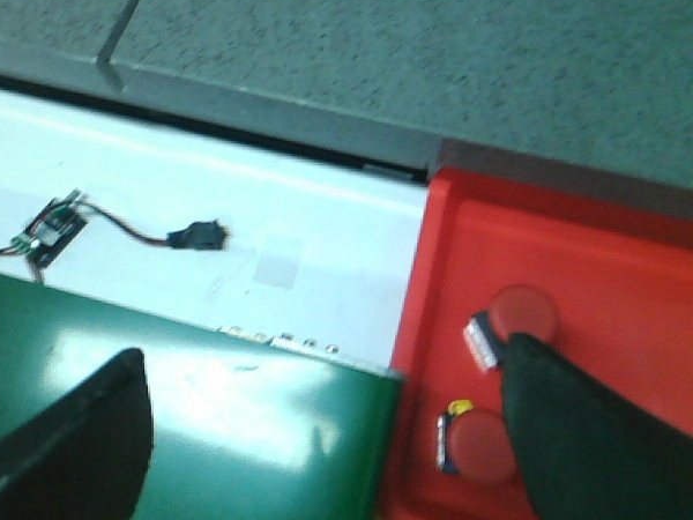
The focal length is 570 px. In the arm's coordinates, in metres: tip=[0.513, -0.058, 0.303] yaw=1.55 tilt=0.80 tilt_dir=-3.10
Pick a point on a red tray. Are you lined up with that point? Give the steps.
Red tray: pixel (612, 253)
Where the gripper would land if it went straight down: (358, 455)
Offset right in the image: about 0.183 m
Offset up in the image: about 0.134 m
Image right, in the arm's axes = (cos(yaw), sin(yaw)) = (cos(1.55), sin(1.55)) = (0.021, 1.000)
Image up, in the arm's axes = (-sin(yaw), cos(yaw)) = (-1.000, 0.021)
Move = offset right * image right + offset up * image up = 0.183 * (0.021, 1.000) + 0.134 * (-1.000, 0.021) = (-0.130, 0.186) m
Target = tip + move = (0.513, -0.058) + (-0.130, 0.186) = (0.383, 0.128) m
Distance to move = sqrt((-0.130)^2 + 0.186^2) = 0.227 m
Lined up (within 0.02 m)? 0.227 >= 0.02, so no
